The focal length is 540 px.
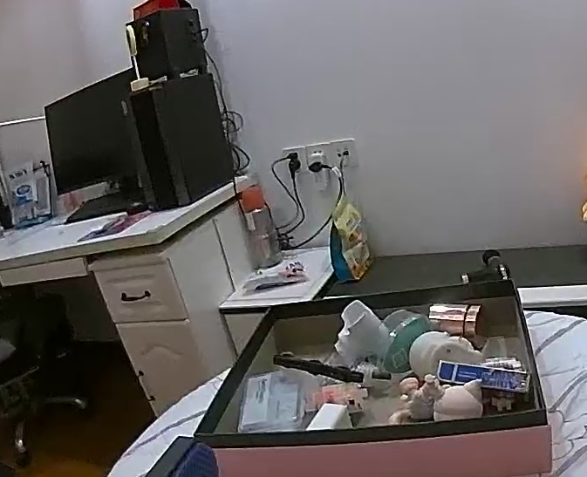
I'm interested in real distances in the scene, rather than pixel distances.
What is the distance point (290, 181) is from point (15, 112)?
1.46 m

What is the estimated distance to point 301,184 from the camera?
1723 millimetres

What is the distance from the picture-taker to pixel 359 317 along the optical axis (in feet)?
1.73

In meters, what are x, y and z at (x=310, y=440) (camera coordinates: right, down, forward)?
(0.008, 0.146, 0.376)

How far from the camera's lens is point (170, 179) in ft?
5.03

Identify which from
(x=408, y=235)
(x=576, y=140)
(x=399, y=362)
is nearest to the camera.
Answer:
(x=399, y=362)

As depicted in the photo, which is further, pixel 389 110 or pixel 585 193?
pixel 389 110

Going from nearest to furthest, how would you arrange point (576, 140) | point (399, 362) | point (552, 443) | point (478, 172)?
point (552, 443)
point (399, 362)
point (576, 140)
point (478, 172)

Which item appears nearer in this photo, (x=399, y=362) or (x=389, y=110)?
(x=399, y=362)

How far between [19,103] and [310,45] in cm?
146.0

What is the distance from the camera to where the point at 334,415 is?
413mm

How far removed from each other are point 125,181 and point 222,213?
51.8cm

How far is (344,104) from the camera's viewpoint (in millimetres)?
1597

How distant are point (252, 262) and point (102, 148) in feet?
2.28

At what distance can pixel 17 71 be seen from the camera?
7.065ft

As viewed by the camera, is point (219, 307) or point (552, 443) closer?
point (552, 443)

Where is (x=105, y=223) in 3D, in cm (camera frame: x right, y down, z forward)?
(-59.9, -5.6, 163.6)

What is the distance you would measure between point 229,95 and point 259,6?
12.05 inches

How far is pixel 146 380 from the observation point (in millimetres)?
1579

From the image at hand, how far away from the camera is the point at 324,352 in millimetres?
586

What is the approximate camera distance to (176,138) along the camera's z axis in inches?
60.00

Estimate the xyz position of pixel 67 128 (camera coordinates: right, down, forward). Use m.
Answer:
(-0.866, -0.415, 1.876)

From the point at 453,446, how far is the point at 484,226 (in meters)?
1.28
